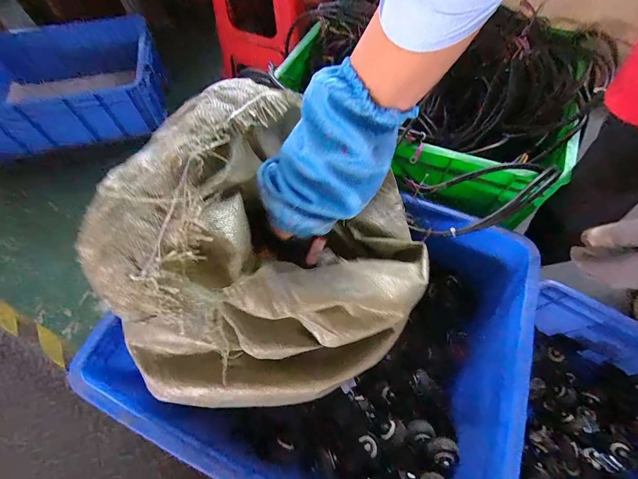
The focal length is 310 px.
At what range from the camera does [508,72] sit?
66.0 cm

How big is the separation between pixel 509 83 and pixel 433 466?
0.75 metres

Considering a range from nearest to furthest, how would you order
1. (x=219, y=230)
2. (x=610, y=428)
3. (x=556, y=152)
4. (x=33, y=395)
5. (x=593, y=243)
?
(x=219, y=230)
(x=593, y=243)
(x=556, y=152)
(x=610, y=428)
(x=33, y=395)

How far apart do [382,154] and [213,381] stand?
33.2 centimetres

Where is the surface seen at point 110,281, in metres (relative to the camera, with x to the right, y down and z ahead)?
(-0.182, 0.037, 0.270)

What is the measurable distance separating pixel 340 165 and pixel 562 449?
0.78 meters

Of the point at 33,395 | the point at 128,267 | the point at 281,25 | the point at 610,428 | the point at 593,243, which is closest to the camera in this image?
the point at 128,267

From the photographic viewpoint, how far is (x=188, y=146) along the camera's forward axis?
0.29 meters

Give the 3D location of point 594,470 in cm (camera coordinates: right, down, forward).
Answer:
(57.3, 48.0, 64.1)

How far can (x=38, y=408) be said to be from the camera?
71.8 centimetres

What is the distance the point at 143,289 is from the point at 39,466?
0.75 m

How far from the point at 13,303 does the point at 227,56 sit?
1.16m

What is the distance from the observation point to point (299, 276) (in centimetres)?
33.3

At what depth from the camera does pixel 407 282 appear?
37.7 cm

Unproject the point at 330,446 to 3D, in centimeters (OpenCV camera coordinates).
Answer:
(2.1, 36.5, 54.5)

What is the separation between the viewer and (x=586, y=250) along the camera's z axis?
0.35m

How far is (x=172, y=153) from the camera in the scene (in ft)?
0.93

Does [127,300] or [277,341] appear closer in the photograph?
[127,300]

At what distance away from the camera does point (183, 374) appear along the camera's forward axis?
0.39 meters

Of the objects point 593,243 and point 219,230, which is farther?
point 593,243

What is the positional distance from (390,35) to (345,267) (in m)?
0.24

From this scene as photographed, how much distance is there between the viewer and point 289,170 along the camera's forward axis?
30.9 centimetres

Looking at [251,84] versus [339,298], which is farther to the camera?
[251,84]
